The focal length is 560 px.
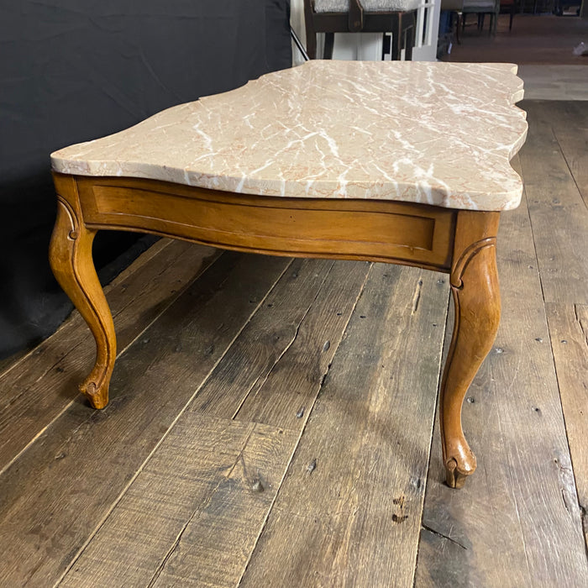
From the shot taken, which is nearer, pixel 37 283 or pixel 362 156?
pixel 362 156

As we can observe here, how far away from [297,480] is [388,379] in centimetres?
31

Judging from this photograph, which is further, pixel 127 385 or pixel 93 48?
pixel 93 48

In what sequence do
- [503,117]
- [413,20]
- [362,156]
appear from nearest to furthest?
[362,156]
[503,117]
[413,20]

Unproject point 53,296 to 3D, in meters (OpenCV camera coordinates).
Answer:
(-0.56, 0.00, 1.31)

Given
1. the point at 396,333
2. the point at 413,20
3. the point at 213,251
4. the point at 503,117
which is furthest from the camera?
the point at 413,20

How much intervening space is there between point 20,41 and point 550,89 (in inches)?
136

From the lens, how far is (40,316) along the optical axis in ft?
4.16

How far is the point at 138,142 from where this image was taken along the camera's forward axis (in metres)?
0.91

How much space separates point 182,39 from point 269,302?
0.92m

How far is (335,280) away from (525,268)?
0.51 metres

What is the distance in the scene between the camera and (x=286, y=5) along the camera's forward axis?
250 cm

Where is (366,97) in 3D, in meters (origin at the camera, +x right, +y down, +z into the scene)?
(0.15, -0.41, 1.17)

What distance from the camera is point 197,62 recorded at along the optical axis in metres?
1.84

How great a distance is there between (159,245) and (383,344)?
0.83 metres

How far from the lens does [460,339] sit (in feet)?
2.51

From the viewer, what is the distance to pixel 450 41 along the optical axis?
5.71 m

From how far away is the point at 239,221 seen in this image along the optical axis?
31.8 inches

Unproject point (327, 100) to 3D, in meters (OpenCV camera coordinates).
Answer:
(0.07, -0.40, 1.16)

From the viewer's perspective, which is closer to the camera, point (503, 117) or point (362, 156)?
point (362, 156)

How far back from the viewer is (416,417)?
1.00 meters

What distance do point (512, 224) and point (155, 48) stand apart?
120cm

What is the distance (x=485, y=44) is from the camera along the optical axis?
626cm
